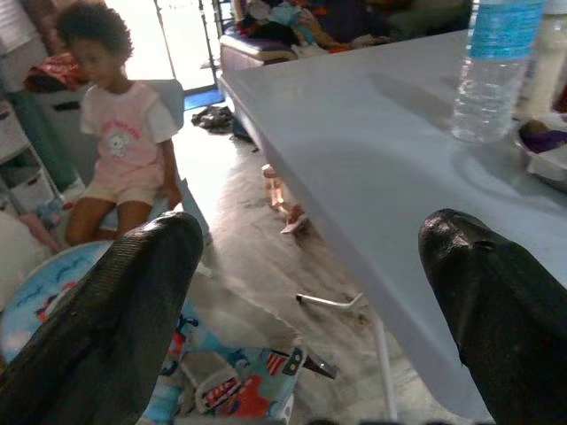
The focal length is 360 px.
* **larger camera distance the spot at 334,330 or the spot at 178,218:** the spot at 334,330
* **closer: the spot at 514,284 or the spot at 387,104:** the spot at 514,284
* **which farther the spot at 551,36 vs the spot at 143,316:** the spot at 551,36
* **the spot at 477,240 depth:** 7.8 cm
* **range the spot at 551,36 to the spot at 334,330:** 84.0 cm
